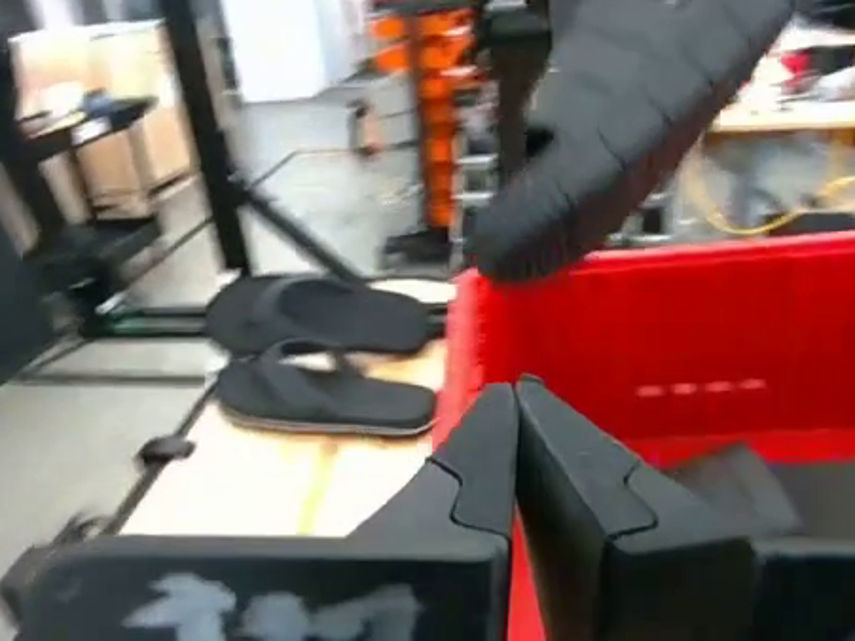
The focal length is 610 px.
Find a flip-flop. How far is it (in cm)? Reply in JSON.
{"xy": [268, 310], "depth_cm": 73.6}
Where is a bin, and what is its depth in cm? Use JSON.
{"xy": [840, 346], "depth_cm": 54.2}
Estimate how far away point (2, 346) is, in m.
2.377
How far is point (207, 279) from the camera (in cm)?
293.6
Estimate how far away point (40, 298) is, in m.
2.524
